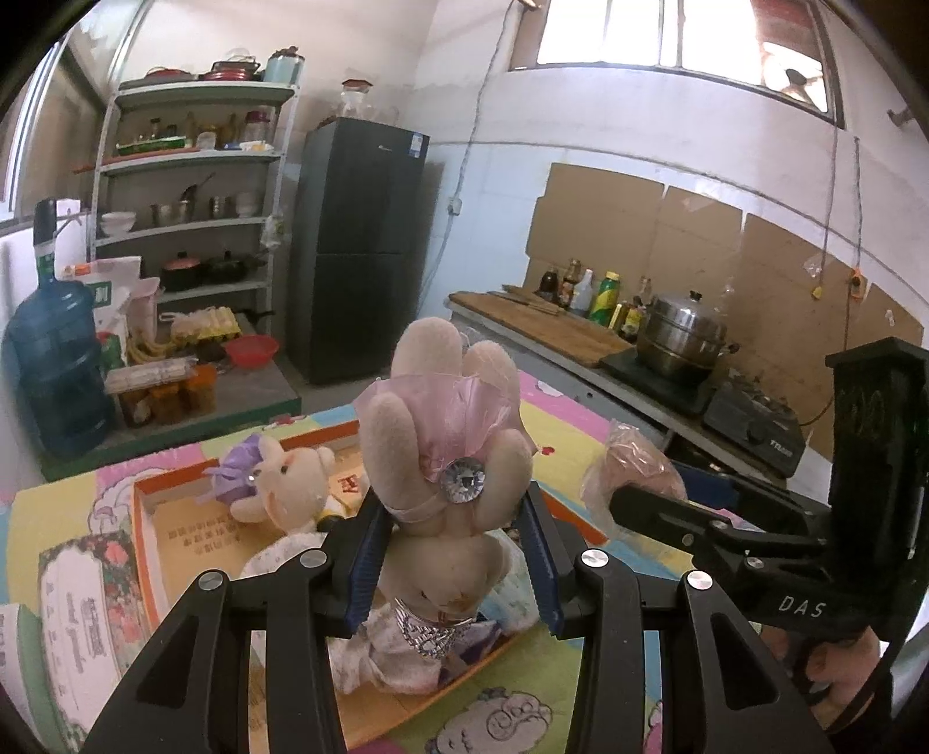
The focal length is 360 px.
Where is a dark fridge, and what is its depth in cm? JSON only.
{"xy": [356, 265], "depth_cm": 179.7}
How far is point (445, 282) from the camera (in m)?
2.056
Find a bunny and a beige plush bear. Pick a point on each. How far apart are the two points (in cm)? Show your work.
Bunny: at (291, 480), depth ≈ 20.3 cm
Beige plush bear: at (443, 564), depth ≈ 10.0 cm
Gap across the image ≈ 9.9 cm
Depth gap = 20.3 - 10.0 = 10.3 cm
Straight-line distance = √(gap across the image² + depth gap²) = √(9.9² + 10.3²) = 14.3 cm
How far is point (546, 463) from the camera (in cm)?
37.8
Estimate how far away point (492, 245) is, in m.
1.749
